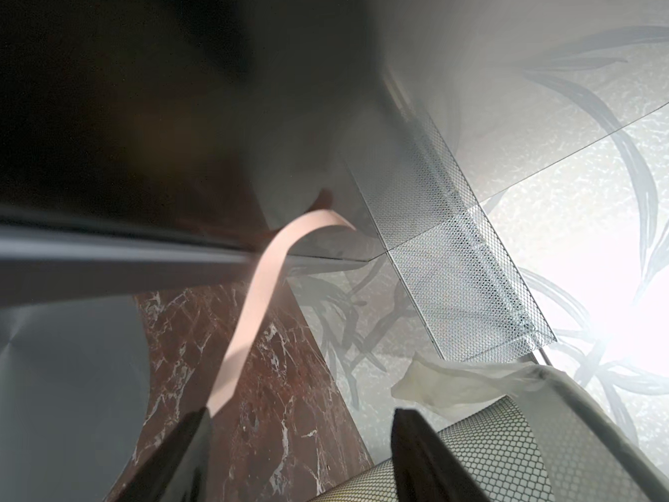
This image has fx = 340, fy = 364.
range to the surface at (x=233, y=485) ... 30.2 cm
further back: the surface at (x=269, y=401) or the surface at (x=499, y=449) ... the surface at (x=269, y=401)
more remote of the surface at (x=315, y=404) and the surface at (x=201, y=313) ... the surface at (x=315, y=404)
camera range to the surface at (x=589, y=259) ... 69.6 cm
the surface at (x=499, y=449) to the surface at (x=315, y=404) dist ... 38.6 cm
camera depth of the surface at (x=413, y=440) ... 8.3 cm
